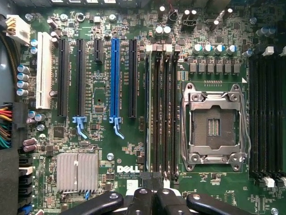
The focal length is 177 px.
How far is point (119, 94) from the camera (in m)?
0.206
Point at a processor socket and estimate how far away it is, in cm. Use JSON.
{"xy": [214, 127], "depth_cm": 20.7}
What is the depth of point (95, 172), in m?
0.200
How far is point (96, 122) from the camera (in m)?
0.208
